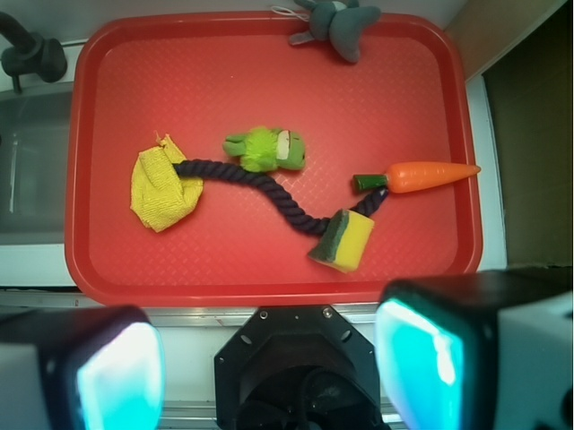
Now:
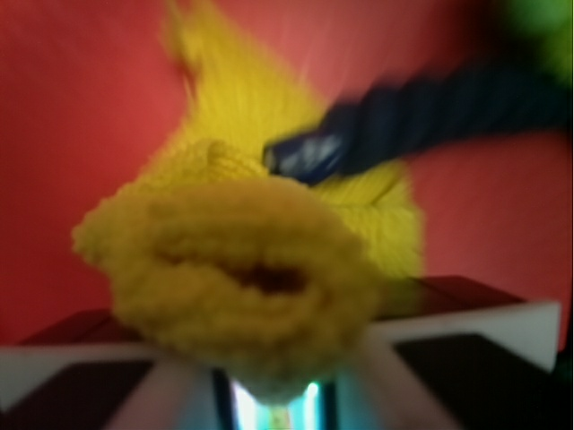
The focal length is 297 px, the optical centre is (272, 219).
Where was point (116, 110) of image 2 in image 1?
[139, 142]
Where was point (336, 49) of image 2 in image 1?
[195, 145]
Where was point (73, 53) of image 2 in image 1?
[134, 125]
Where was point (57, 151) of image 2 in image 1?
[121, 146]
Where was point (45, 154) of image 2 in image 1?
[117, 145]
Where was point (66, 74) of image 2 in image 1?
[131, 129]
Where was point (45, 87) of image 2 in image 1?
[124, 130]
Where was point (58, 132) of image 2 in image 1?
[123, 141]
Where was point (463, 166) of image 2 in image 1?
[220, 185]
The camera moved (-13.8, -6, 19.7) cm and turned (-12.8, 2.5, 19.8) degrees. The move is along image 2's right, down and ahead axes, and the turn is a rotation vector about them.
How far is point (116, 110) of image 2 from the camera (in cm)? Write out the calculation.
In image 1: (139, 142)
Lens distortion: too large to triangulate
Depth by eye ≈ 7.5 cm
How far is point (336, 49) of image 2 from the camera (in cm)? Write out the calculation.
In image 1: (195, 145)
Lens distortion: small
Without the rotation = (195, 145) rotated by (12.8, -2.5, -19.8) degrees = (140, 106)
Shift in x = 140 − 336 = -196 px
Pixels from centre = 140 − 272 = -132 px
Depth = (focal length × move right − pixels from centre × move ahead) ÷ shift = (297 × (-13.8) − (-132) × 19.7) ÷ (-196) = (-4098.6 − (-2600.4)) ÷ (-196) = -1498.2 ÷ (-196) = 7.6 cm
